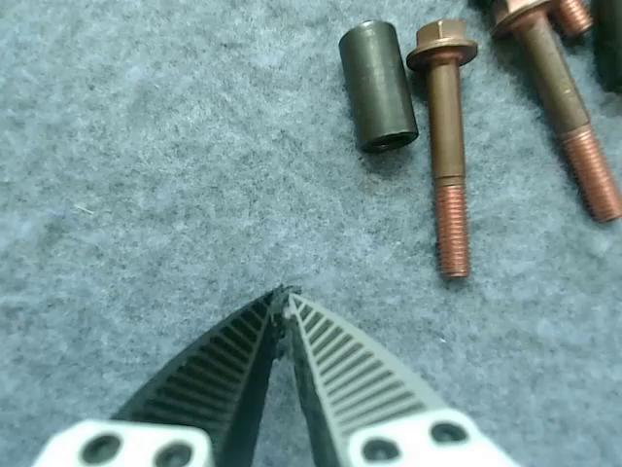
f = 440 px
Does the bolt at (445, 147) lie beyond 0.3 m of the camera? No.
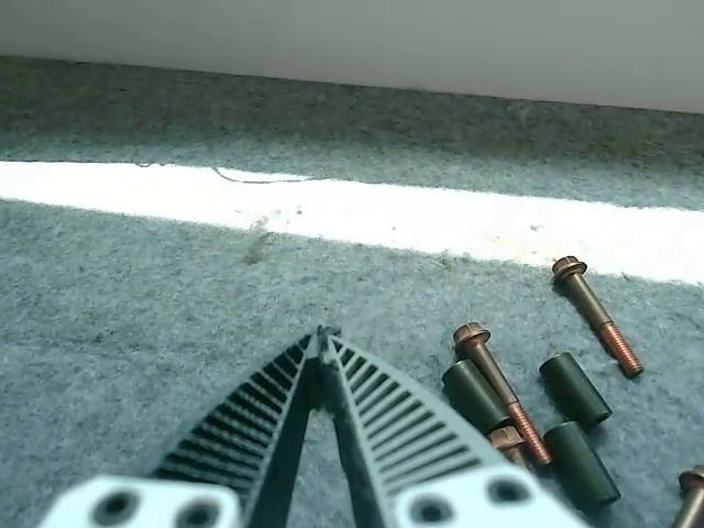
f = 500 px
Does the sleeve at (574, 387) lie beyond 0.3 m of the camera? No.
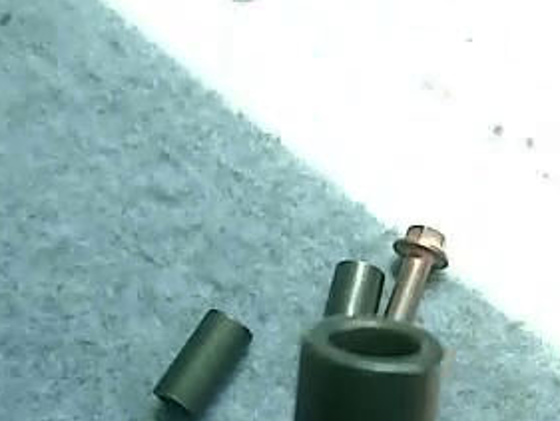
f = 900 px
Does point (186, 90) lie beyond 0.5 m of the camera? No.
